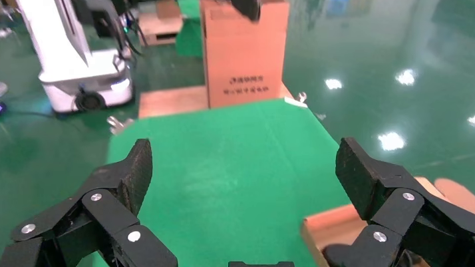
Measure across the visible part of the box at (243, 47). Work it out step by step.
Physical span ~ 42.3 cm
Opposite edges: (204, 50), (284, 45)
Span in the image = sqrt((284 - 204)**2 + (50 - 45)**2) = 80 px
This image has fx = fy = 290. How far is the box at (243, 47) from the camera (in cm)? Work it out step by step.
Distance from the camera = focal length * physical span / span in the image = 290 * 42.3 / 80 = 153.3 cm
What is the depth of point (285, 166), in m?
0.709
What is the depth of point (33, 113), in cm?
217.2
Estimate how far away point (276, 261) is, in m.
0.517
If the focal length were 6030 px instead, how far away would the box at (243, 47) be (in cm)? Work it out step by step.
Distance from the camera = focal length * physical span / span in the image = 6030 * 42.3 / 80 = 3188.4 cm
